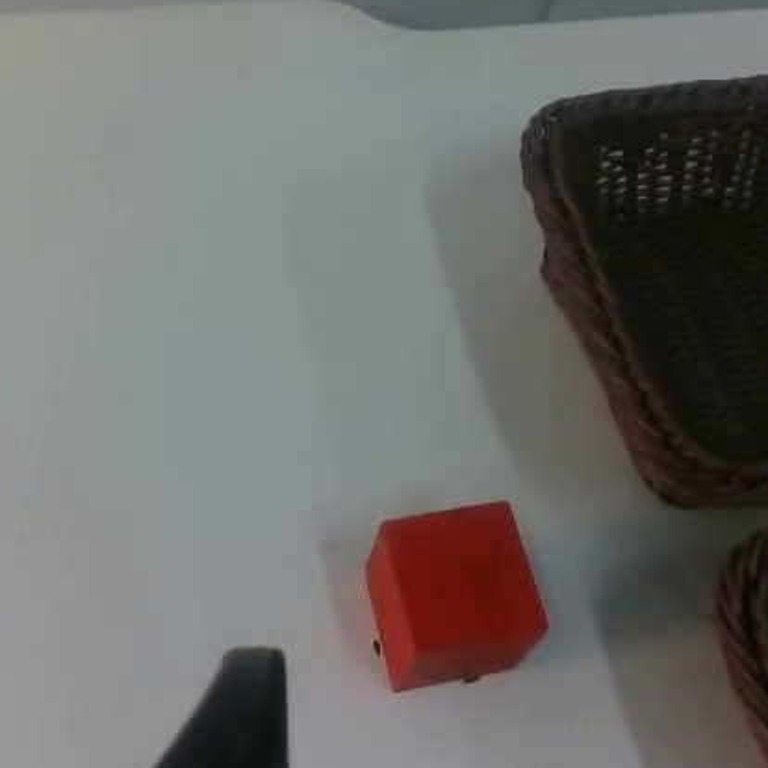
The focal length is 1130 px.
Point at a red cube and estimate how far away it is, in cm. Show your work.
Location: (457, 594)
Endpoints: (371, 610), (537, 581)
Size in the image = sqrt((537 - 371)^2 + (610 - 581)^2) = 169 px
Real size: about 6.4 cm
Depth = focal length * real size / size in the image = 1130 * 6.4 / 169 = 42.8 cm
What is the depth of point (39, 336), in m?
0.480
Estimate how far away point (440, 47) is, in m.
0.593
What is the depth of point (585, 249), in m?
0.442
